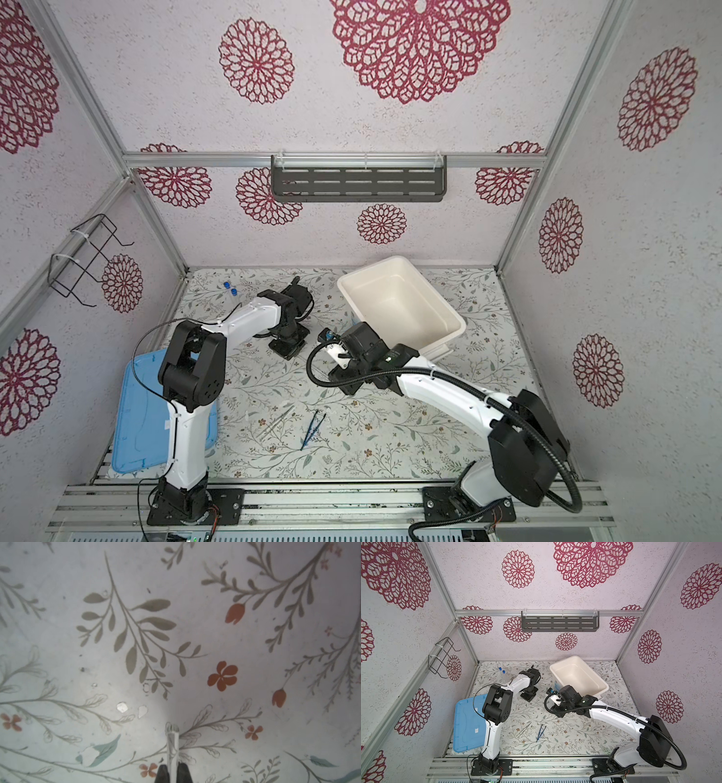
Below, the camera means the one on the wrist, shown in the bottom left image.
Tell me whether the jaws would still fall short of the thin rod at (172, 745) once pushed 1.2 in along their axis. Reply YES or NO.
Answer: NO.
